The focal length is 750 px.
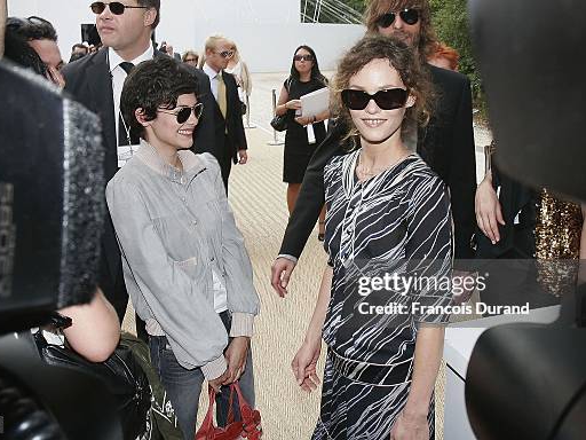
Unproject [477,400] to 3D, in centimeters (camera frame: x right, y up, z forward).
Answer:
(15, -14, 60)

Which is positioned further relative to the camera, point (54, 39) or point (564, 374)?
point (54, 39)

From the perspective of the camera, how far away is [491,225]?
2.51 m

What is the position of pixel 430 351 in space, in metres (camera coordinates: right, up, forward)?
(0.31, -0.30, 1.71)

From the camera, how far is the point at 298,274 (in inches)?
190

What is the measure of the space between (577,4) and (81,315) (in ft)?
2.93

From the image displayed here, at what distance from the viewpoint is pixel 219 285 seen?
2.31m

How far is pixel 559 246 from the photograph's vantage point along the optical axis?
2.33 meters

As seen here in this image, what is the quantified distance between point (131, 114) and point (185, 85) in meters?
0.19

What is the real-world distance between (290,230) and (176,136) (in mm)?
479

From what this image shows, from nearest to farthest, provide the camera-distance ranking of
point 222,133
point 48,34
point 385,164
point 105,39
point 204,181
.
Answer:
point 385,164 → point 204,181 → point 105,39 → point 48,34 → point 222,133

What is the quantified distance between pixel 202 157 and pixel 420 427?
1.09 m

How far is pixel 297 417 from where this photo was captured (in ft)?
10.2

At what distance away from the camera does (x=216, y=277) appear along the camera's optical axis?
229 centimetres

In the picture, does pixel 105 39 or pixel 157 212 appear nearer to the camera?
pixel 157 212

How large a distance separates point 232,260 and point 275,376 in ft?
4.19

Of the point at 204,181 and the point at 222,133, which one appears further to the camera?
the point at 222,133

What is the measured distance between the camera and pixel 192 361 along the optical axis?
210 centimetres

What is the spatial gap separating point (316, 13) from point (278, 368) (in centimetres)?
1785

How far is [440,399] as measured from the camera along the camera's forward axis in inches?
124

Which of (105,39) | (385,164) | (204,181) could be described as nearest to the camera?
(385,164)

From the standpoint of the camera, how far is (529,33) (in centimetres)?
41

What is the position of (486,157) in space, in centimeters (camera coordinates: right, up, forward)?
(65, 21, 254)
